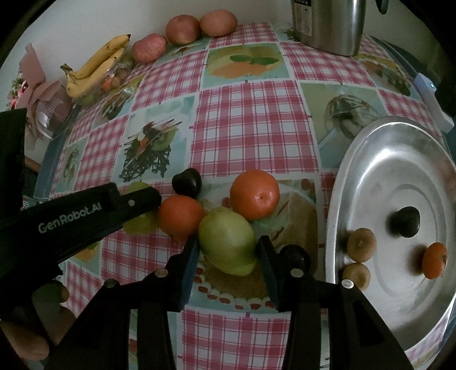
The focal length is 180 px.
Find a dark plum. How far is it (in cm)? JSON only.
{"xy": [186, 182], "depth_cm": 14.3}
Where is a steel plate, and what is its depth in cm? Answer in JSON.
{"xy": [370, 160], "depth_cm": 11.6}
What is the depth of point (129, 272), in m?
0.157
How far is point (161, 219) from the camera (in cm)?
12.7
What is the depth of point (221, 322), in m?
0.123
